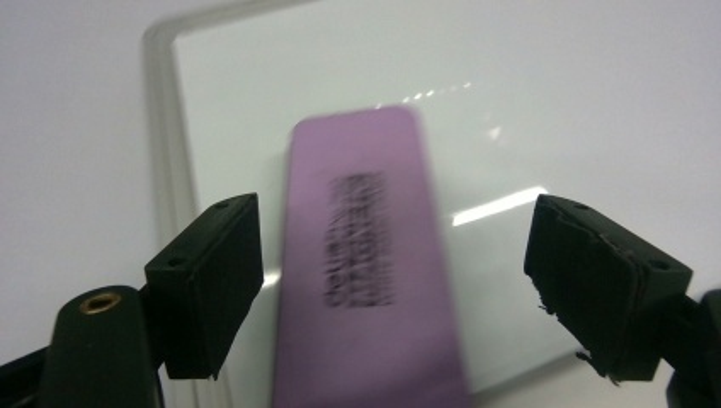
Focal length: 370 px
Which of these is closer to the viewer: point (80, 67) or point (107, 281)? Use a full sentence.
Point (80, 67) and point (107, 281) differ in depth, and the closer of them is point (107, 281).

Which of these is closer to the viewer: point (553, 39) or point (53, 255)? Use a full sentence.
Point (553, 39) and point (53, 255) differ in depth, and the closer of them is point (53, 255).

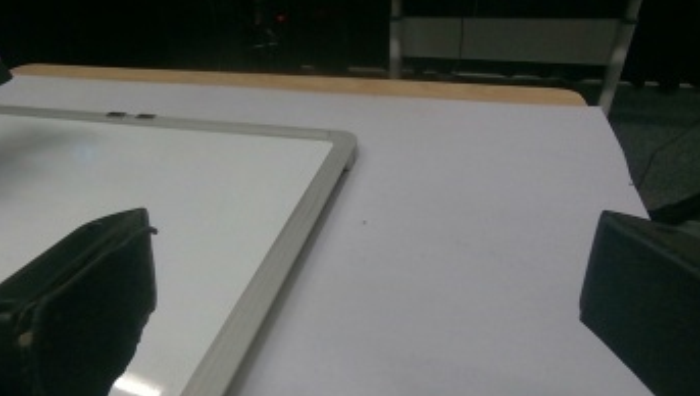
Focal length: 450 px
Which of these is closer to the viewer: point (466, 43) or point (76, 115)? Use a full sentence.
Point (466, 43) and point (76, 115) differ in depth, and the closer of them is point (76, 115).

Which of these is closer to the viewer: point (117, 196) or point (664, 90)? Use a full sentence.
Point (117, 196) and point (664, 90) differ in depth, and the closer of them is point (117, 196).

